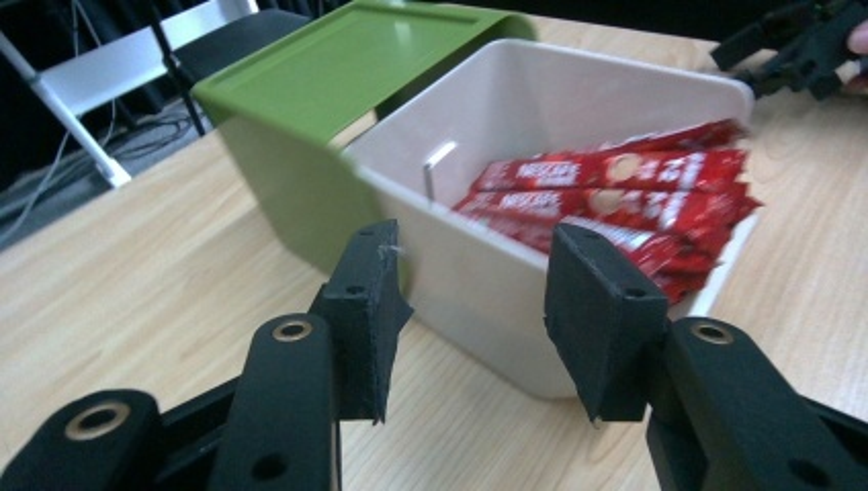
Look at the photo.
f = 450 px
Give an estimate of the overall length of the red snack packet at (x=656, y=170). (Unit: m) 0.136 metres
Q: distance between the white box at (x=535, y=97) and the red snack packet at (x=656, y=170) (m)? 0.089 metres
